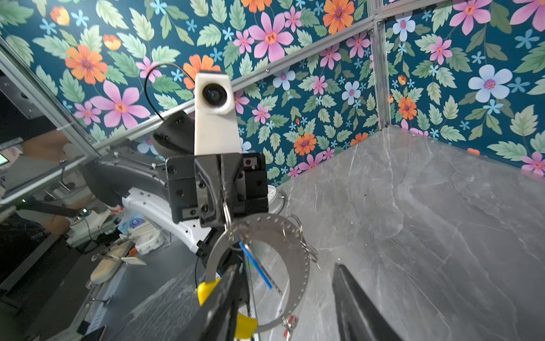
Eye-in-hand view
Say the depth of the spot at pixel <512, 18>. (Unit: cm)
Answer:
40.1 cm
How much more depth does the spot at pixel <87, 309> have than the spot at pixel <497, 100>? (Unit: cm)
Answer:
12.6 cm
i need the depth for the spot at pixel <495, 131>
(Unit: cm)
Answer:
51.0 cm
